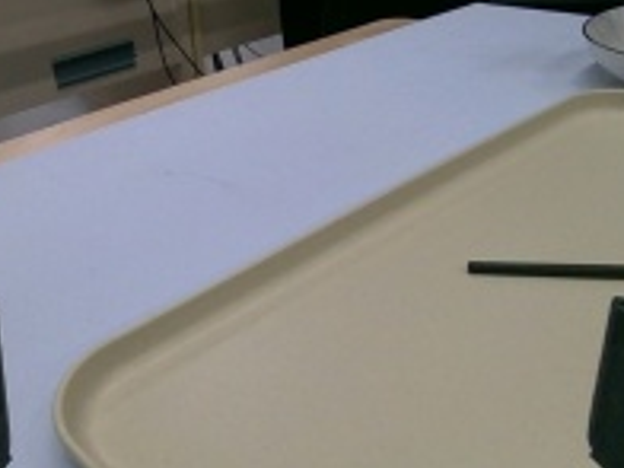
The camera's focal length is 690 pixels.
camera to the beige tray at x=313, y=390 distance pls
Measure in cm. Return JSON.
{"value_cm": 22.1}

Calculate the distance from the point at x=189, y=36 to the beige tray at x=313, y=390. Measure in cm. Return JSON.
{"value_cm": 152.6}

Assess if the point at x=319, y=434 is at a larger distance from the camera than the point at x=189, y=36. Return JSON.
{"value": false}

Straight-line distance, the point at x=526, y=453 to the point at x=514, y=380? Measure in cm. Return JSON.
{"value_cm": 3.1}

